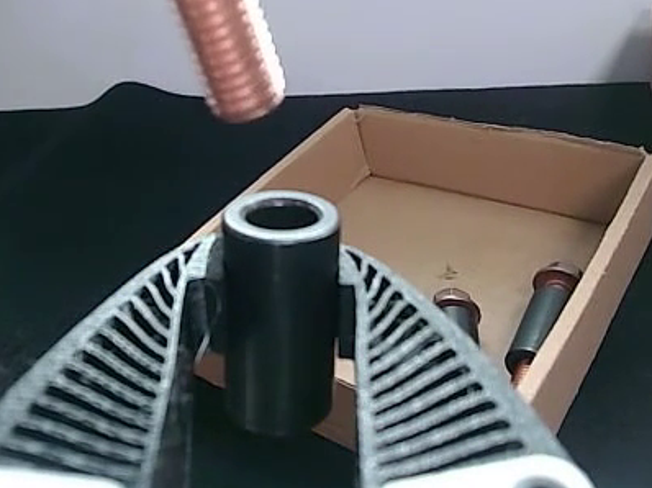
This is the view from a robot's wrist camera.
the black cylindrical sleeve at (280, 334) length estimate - 42 mm.
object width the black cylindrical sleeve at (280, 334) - 20 mm.
